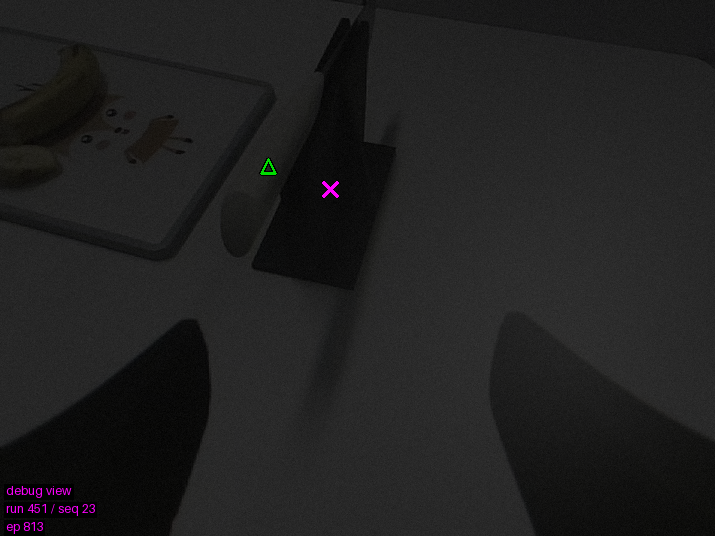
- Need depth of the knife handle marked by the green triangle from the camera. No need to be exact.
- 27 centimetres
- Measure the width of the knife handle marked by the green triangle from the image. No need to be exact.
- 2 centimetres
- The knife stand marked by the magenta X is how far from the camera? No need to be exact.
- 39 centimetres
